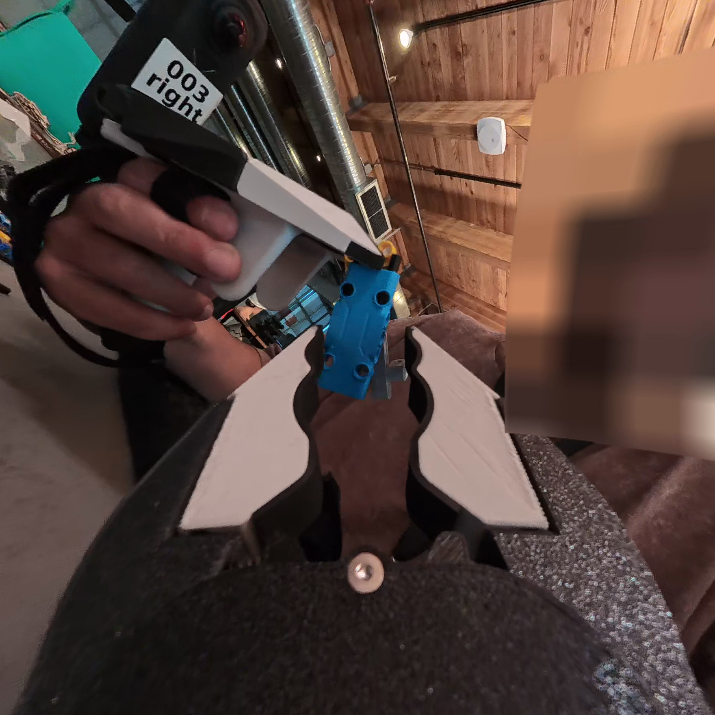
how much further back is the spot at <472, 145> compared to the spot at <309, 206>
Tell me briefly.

The range offset of the spot at <472, 145> beyond the spot at <309, 206> is 2.938 m.

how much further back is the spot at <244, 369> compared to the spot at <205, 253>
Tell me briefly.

The range offset of the spot at <244, 369> beyond the spot at <205, 253> is 0.254 m.

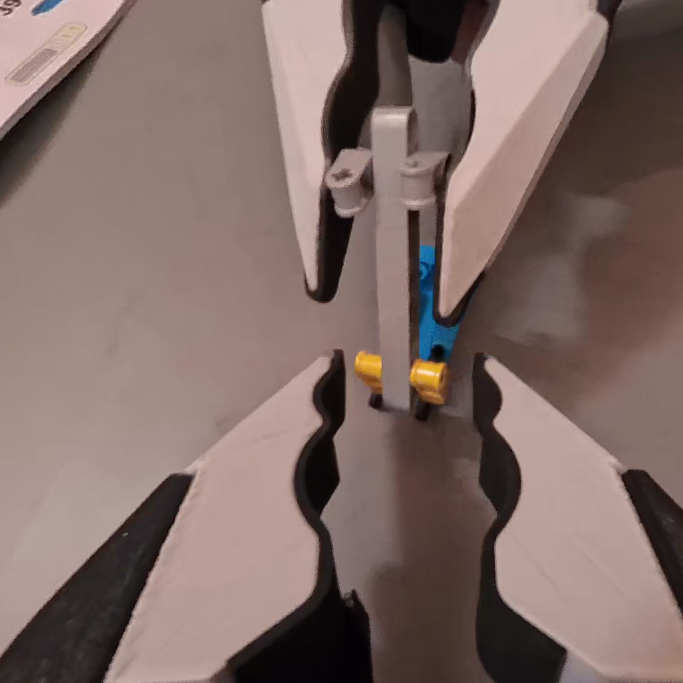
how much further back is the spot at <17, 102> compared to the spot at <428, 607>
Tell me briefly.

The range offset of the spot at <17, 102> beyond the spot at <428, 607> is 0.095 m.

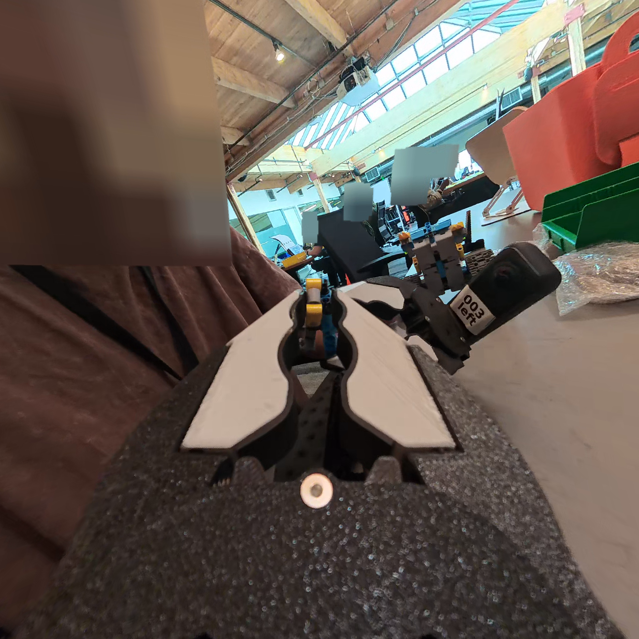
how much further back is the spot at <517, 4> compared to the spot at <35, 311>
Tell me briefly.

The range offset of the spot at <517, 4> beyond the spot at <35, 311> is 3.903 m.

